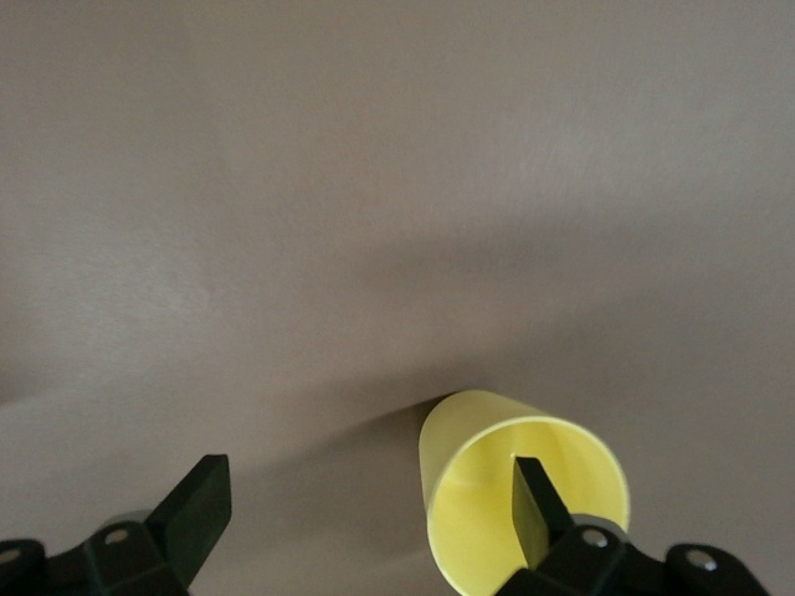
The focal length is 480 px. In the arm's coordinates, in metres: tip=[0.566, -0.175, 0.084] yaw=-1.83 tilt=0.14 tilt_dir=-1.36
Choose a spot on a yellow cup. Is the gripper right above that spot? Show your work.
Yellow cup: at (473, 435)
Where the gripper would land: (361, 420)
Offset right in the image ≈ 0.037 m
Offset up in the image ≈ 0.014 m, ignoring height (the point only appears below the landing spot because of the viewpoint)
Image right, in the arm's axes = (cos(yaw), sin(yaw)) = (cos(-1.83), sin(-1.83)) = (-0.256, -0.967)
Image up, in the arm's axes = (-sin(yaw), cos(yaw)) = (0.967, -0.256)
Move = offset right * image right + offset up * image up = 0.037 * (-0.256, -0.967) + 0.014 * (0.967, -0.256) = (0.004, -0.039) m
Goal = tip + move = (0.566, -0.175) + (0.004, -0.039) = (0.570, -0.214) m
Distance to move = sqrt(0.004^2 + (-0.039)^2) = 0.039 m
Lined up (within 0.02 m)? 0.039 >= 0.02, so no
